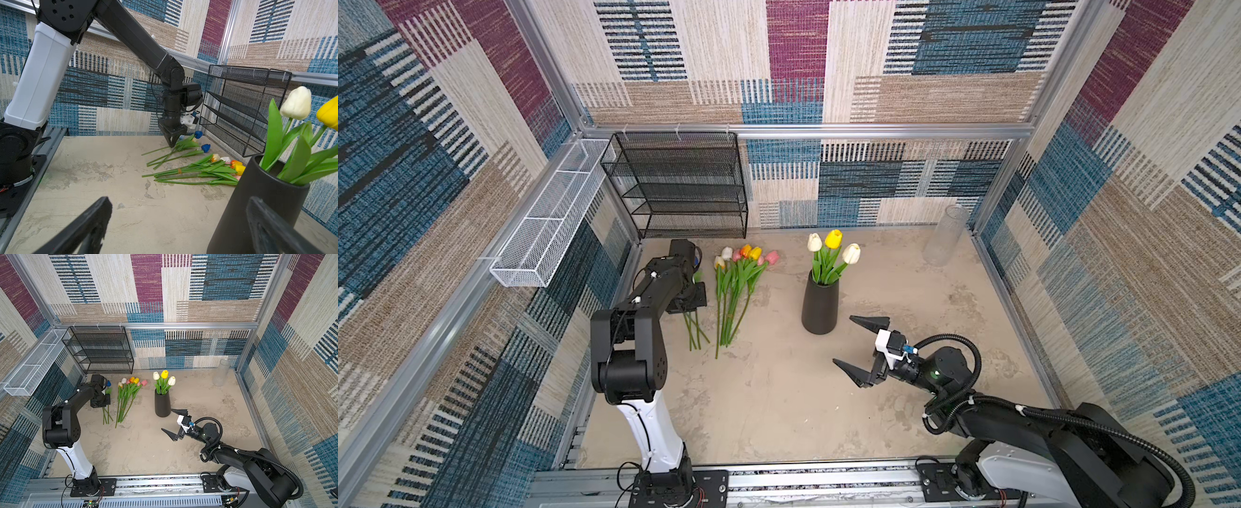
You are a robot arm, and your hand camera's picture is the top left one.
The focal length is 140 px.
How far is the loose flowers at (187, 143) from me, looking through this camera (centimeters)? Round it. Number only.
68

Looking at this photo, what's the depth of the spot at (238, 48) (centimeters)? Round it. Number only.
72

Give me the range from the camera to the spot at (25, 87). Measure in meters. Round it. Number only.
0.29

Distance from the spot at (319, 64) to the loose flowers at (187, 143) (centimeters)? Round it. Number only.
54

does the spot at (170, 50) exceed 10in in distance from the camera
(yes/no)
Yes.

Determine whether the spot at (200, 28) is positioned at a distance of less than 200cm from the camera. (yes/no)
Yes.

